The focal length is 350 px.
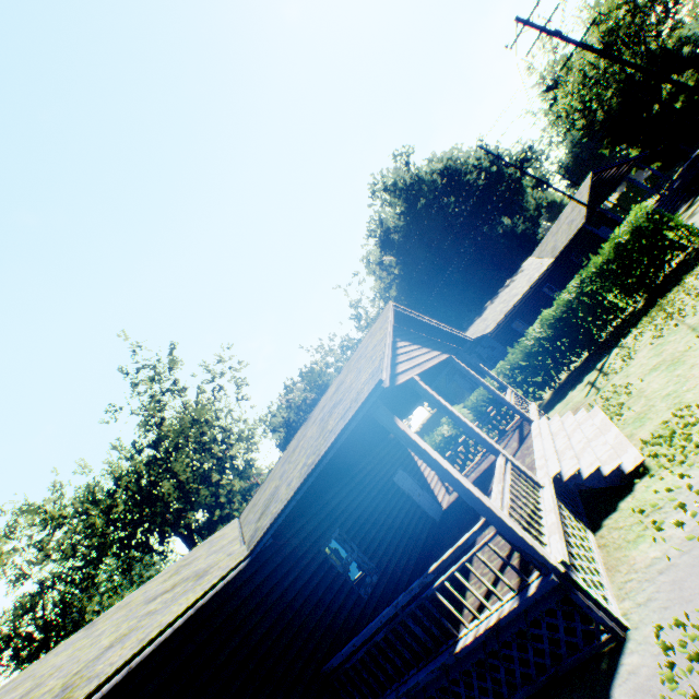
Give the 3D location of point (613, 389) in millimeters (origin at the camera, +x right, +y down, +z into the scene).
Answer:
(8272, 1250, 10961)

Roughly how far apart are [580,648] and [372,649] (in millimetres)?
3343

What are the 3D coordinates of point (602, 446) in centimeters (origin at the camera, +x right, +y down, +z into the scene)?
(572, 219, 791)

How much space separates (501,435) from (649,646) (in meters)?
10.5

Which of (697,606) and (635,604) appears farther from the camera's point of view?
(635,604)

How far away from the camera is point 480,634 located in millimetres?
5188

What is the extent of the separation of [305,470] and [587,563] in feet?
15.6

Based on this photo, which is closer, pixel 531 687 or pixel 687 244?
pixel 531 687

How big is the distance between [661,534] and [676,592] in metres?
1.07

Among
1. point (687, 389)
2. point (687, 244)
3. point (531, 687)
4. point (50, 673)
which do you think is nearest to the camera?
point (531, 687)

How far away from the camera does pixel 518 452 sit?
1067 cm

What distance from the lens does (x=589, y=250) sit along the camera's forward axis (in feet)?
107

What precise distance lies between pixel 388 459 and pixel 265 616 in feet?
26.4

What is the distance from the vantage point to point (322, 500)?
10414 mm

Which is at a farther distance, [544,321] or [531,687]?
[544,321]

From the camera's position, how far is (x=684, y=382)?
305 inches

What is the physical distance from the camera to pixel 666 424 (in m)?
7.17

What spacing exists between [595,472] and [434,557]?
5.32m

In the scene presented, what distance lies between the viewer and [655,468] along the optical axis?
645 centimetres

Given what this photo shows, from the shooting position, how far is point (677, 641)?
12.7 ft

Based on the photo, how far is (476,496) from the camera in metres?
5.15

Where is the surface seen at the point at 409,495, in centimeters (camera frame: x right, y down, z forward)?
(222, 545, 1306)

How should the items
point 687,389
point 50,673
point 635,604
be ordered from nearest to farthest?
point 635,604
point 50,673
point 687,389
